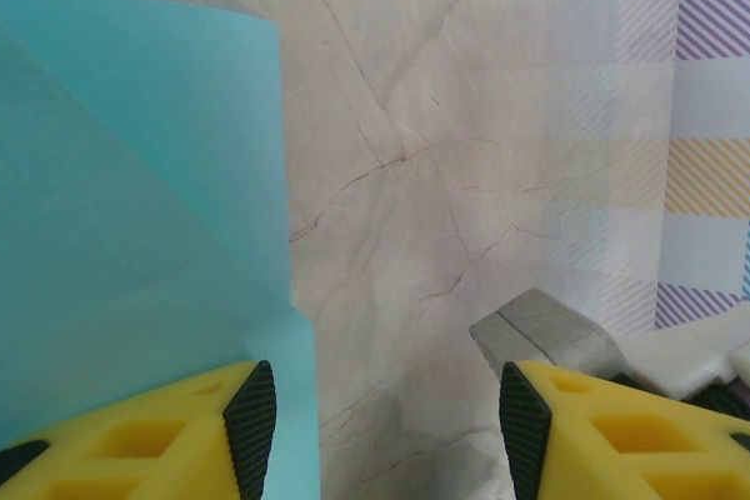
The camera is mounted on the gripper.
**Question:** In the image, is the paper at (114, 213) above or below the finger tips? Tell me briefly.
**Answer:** The paper at (114, 213) appears above the finger tips in the image.

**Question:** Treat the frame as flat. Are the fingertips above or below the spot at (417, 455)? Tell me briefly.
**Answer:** In the frame, the fingertips are above the spot at (417, 455).

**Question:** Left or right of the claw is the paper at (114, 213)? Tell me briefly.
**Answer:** Easy: left.

